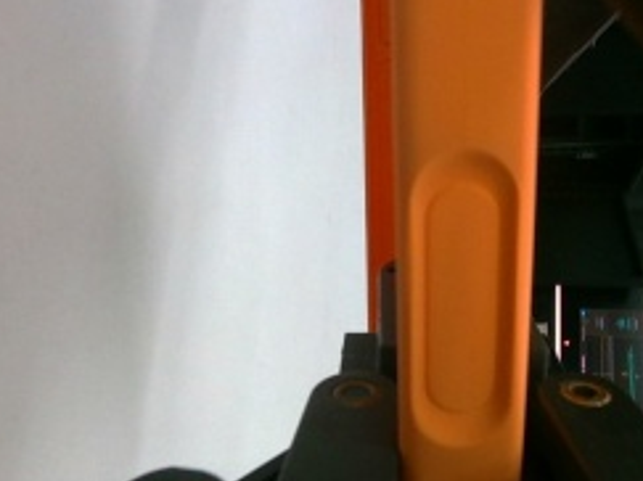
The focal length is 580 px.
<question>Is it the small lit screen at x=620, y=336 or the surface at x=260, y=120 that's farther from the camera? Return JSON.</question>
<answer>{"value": "small lit screen at x=620, y=336"}</answer>
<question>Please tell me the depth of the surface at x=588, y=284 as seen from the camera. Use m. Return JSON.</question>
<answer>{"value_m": 1.554}</answer>
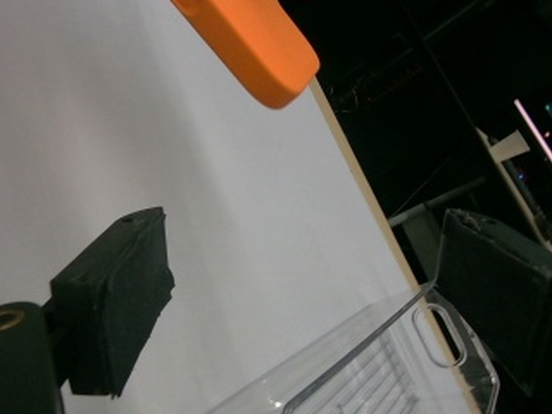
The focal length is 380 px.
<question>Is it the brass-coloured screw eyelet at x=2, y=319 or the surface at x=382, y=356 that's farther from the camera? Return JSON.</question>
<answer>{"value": "surface at x=382, y=356"}</answer>
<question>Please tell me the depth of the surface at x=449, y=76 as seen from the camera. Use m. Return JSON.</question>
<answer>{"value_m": 1.732}</answer>
